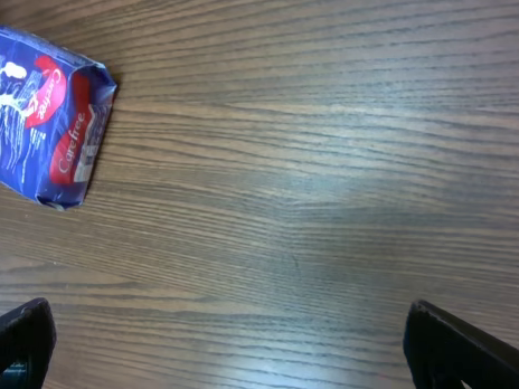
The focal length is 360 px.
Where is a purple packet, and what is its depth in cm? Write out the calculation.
Pixel: (43, 88)
Endpoints: (11, 188), (55, 46)
Size in pixels = √((55 - 11)² + (188 - 46)²) = 149 px
Real size ≈ 12.4 cm
Distance = focal length × real size / size in pixels = 360 × 12.4 / 149 = 30.0 cm
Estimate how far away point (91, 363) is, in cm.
35.3
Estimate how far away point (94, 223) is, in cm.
34.7
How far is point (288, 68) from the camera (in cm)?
28.2
